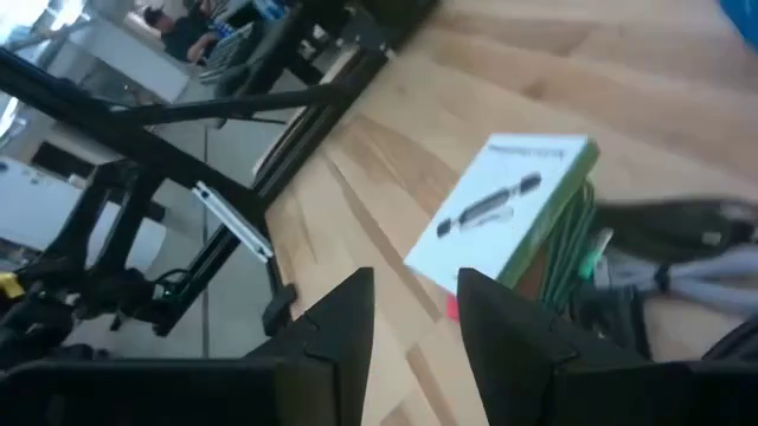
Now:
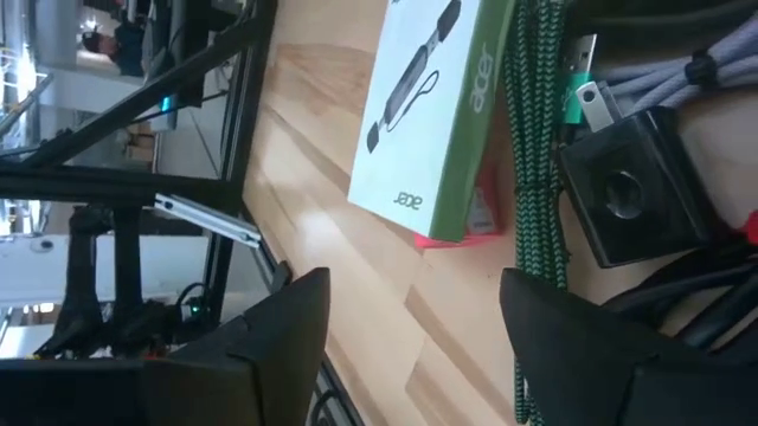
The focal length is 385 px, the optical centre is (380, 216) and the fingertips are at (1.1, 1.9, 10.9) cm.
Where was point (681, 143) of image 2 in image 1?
[643, 311]
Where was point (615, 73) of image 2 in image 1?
[616, 257]
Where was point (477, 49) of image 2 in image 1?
[545, 212]
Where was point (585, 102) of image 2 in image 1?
[597, 268]
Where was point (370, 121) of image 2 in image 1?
[444, 215]
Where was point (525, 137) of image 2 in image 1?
[552, 273]
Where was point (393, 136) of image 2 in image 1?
[463, 235]
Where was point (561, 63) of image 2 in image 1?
[588, 237]
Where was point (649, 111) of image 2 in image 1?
[631, 288]
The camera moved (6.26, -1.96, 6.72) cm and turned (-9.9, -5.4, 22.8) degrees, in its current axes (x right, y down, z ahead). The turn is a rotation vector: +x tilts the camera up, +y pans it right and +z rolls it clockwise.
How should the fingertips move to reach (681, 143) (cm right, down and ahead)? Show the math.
Same point in image 1: (643, 311)
Lens distortion: small, but the parallax is too slight for a reliable depth
Depth by eye ≈ 10.3 cm
Right of the camera ≈ 8.2 cm
Down from the camera ≈ -2.0 cm
Offset = (right, down, depth) - fingertips = (8.2, -2.0, 10.3) - (1.1, 1.9, 10.9) = (7.1, -3.9, -0.6) cm
Between the fingers? no
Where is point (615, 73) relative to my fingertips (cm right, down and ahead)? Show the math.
Same point in image 1: (616, 257)
Lens distortion: small
Without the rotation = (616, 257) rotated by (9.9, 5.4, -22.8) degrees = (657, 82)
Shift in x = 657 - 615 = 42 px
Pixels from centre = 657 - 380 = 277 px
Depth = (focal length · move right - pixels from centre · move ahead) / shift = (385 · 6.26 - 277 · 6.72) / 42 = (2410.1 - 1861.44) / 42 = 548.66 / 42 = 13.1 cm
Right of the camera = (x - centre x) · depth / focal length = (615 - 380) · 13.1 / 385 = 8.0 cm
Down from the camera = (y - centre y) · depth / focal length = (73 - 216) · 13.1 / 385 = -4.9 cm
Offset = (right, down, depth) - fingertips = (8.0, -4.9, 13.1) - (1.1, 1.9, 10.9) = (6.9, -6.8, 2.2) cm
Between the fingers? no
